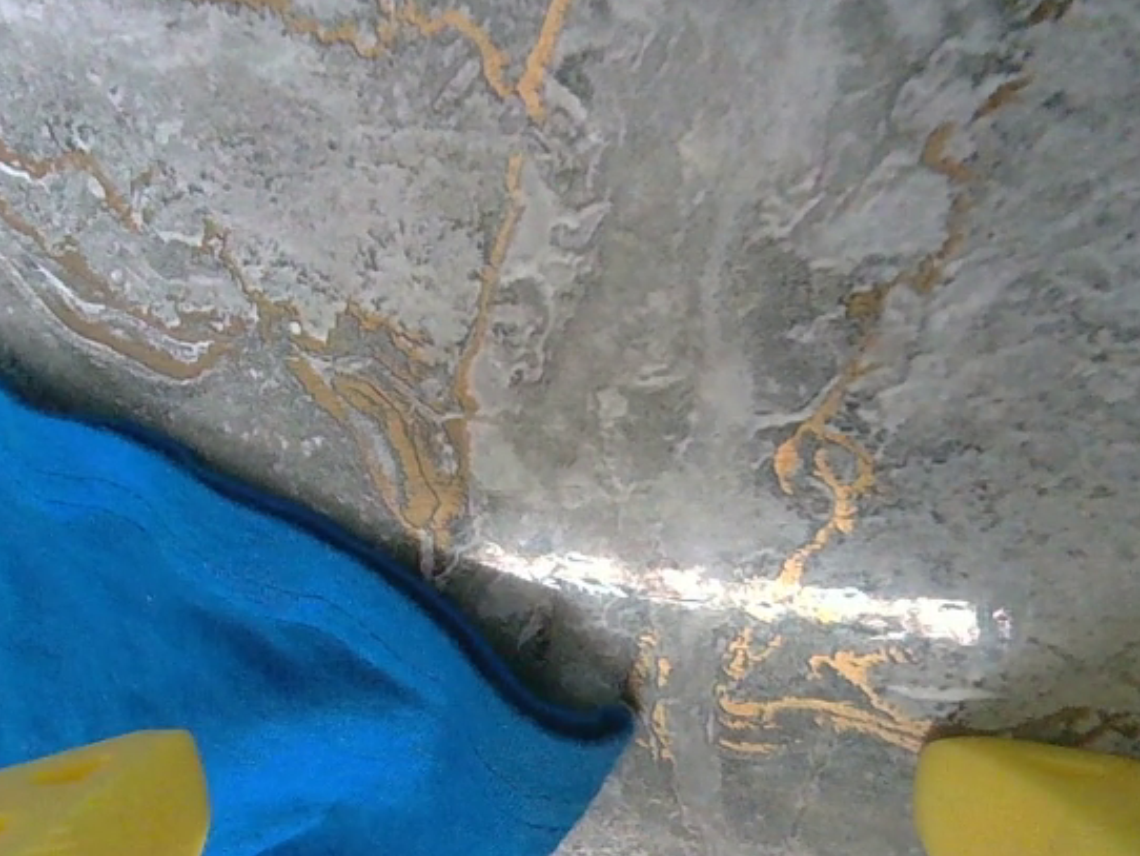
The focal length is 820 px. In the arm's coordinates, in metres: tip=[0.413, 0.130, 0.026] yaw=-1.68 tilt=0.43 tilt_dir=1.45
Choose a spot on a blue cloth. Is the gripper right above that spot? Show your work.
Blue cloth: at (89, 587)
Going straight down, the gripper lands at: (600, 714)
Gap right in the picture ≈ -0.090 m
Gap up in the picture ≈ -0.004 m
Picture right, in the arm's axes = (cos(yaw), sin(yaw)) = (cos(-1.68), sin(-1.68)) = (-0.109, -0.994)
Picture up, in the arm's axes = (-sin(yaw), cos(yaw)) = (0.994, -0.109)
Move = gap right * picture right + gap up * picture up = -0.090 * (-0.109, -0.994) + (-0.004) * (0.994, -0.109) = (0.006, 0.090) m
Goal = tip + move = (0.413, 0.130) + (0.006, 0.090) = (0.419, 0.220) m
Distance to move = sqrt(0.006^2 + 0.090^2) = 0.090 m
Lined up (within 0.02 m)? 0.090 >= 0.02, so no
